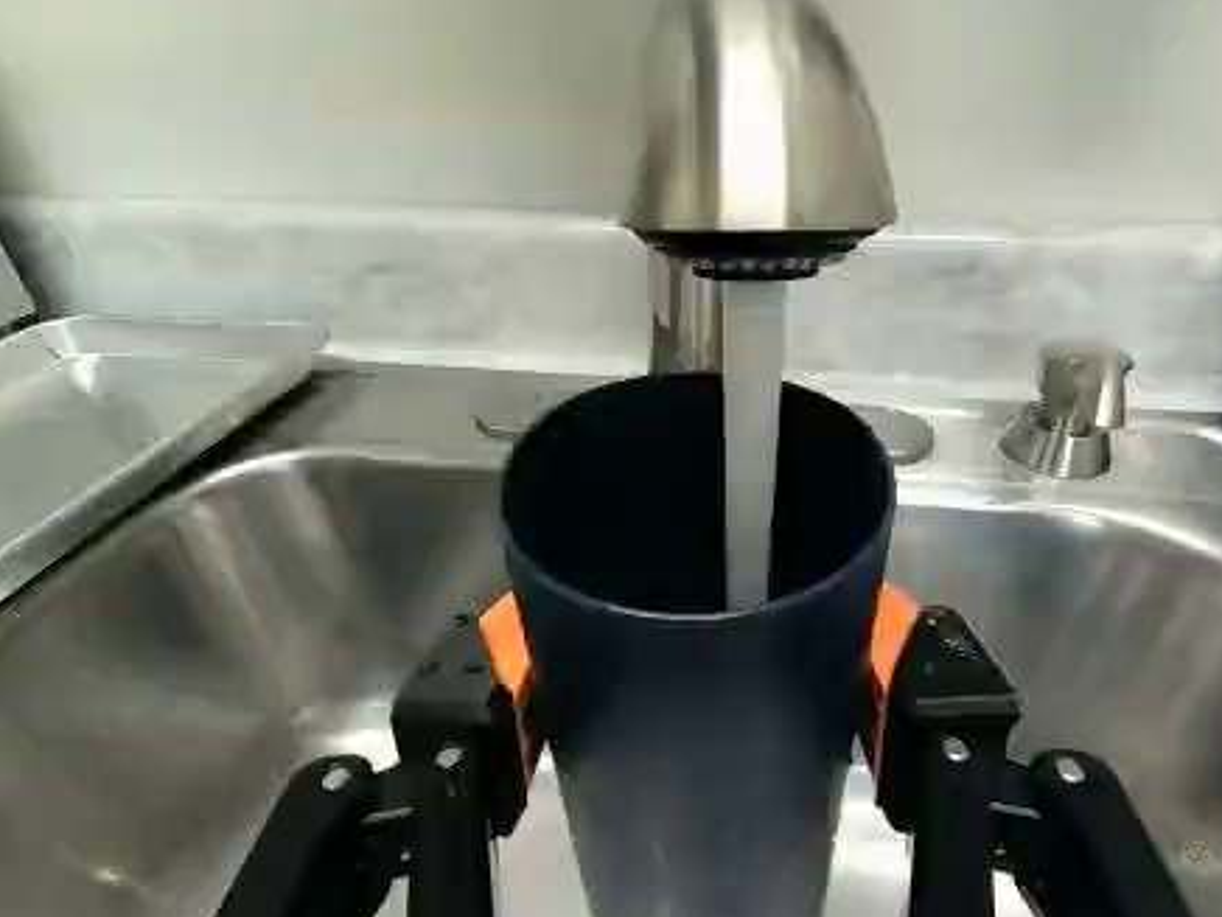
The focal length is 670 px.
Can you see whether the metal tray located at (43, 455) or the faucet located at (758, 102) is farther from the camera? The metal tray is the farther one.
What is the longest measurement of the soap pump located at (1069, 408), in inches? My estimate is 2.8 in.
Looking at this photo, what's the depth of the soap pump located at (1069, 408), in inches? 13.1 in.
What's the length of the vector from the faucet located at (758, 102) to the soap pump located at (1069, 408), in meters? 0.281 m or so.
